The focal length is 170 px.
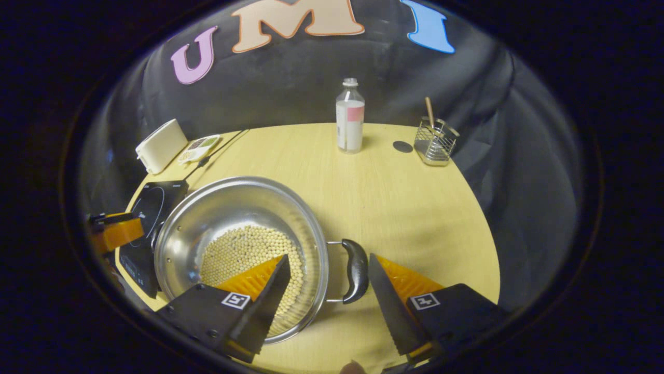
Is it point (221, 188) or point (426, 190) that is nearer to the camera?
point (221, 188)

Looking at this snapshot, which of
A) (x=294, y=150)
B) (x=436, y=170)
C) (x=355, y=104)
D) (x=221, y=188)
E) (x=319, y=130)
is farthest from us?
(x=319, y=130)

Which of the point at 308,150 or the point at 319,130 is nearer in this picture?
the point at 308,150

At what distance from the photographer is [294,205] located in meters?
0.208

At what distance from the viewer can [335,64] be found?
0.342 m

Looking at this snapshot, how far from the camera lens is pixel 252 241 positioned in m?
0.244

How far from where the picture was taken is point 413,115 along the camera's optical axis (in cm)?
46.7

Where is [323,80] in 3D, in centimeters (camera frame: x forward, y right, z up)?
(39.2, -2.7, 37.1)

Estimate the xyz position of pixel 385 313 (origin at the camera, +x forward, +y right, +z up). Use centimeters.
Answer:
(7.9, 3.6, -9.4)

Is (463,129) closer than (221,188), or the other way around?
(221,188)

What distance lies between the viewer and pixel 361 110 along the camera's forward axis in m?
0.312

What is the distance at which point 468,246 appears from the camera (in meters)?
0.216

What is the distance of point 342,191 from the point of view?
319mm

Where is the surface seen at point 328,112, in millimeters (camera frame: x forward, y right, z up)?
(499, -16, 293)

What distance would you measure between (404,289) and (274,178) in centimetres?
33.9

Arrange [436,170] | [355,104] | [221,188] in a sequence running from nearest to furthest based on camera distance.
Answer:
[221,188] → [355,104] → [436,170]

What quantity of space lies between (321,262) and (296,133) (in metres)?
0.454

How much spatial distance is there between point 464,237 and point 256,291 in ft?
1.090

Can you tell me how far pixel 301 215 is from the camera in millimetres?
200

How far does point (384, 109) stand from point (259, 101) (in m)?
0.422

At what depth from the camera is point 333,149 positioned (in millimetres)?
418

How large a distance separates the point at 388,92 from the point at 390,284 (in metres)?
0.540

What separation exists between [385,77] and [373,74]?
0.117 feet
